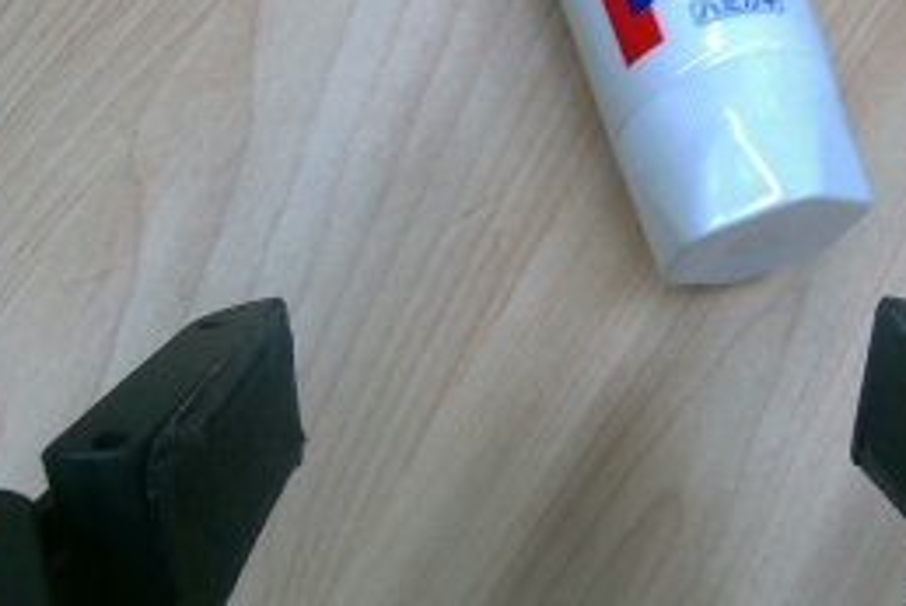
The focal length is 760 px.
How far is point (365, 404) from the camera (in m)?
0.150
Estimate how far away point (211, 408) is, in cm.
7.7
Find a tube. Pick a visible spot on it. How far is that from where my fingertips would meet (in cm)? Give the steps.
Where the fingertips would meet: pixel (592, 367), depth ≈ 11.2 cm
Tube: pixel (687, 5), depth ≈ 12.2 cm
Forward = object depth − fingertip depth = 12.2 − 11.2 = 1.0 cm
Right of the fingertips ≈ 1.6 cm
Down from the fingertips ≈ -5.8 cm
Straight-line distance = √(forward² + right² + down²) = √(1.0² + 1.6² + (-5.8)²) = 6.1 cm
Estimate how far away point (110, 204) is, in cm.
15.4
